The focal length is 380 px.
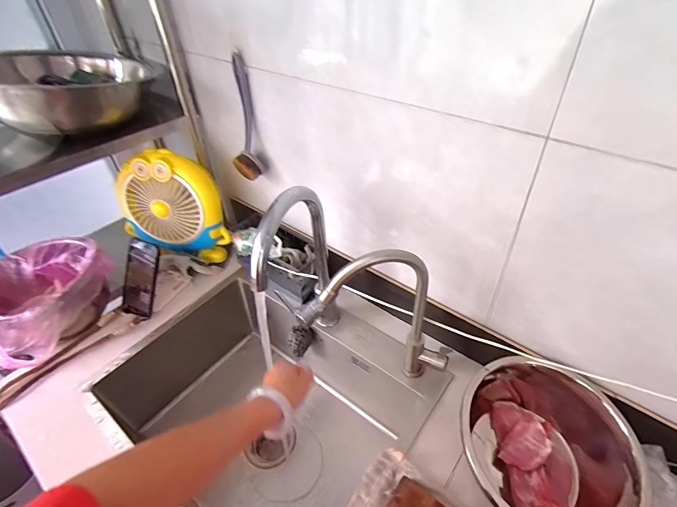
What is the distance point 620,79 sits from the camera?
358mm

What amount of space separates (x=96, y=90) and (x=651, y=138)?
83.7cm

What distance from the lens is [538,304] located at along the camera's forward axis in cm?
56.9

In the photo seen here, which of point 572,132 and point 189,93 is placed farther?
point 189,93

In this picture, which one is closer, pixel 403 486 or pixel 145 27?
pixel 403 486

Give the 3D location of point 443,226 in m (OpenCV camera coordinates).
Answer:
(0.169, -0.044, 0.596)

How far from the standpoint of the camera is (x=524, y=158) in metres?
0.46

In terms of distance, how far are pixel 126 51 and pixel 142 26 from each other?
0.269 ft

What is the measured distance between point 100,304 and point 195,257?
21.9 cm

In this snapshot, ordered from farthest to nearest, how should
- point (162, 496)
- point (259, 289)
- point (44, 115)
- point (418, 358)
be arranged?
point (44, 115) → point (418, 358) → point (259, 289) → point (162, 496)

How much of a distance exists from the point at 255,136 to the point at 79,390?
1.911 feet

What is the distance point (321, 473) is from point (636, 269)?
657 mm

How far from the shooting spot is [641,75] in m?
0.35

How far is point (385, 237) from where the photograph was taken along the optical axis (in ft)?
2.29

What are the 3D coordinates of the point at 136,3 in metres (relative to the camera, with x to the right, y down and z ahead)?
(-0.484, -0.600, 0.887)

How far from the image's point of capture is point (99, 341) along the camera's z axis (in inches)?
31.61

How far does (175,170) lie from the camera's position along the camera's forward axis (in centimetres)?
82.2

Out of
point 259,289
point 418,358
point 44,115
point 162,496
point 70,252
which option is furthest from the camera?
point 70,252

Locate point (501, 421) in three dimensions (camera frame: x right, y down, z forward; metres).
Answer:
(0.256, 0.262, 0.594)

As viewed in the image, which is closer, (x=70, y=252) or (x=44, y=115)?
(x=44, y=115)

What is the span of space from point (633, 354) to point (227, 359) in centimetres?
84.2

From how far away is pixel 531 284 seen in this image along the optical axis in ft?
1.82

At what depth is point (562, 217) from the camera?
0.47 metres
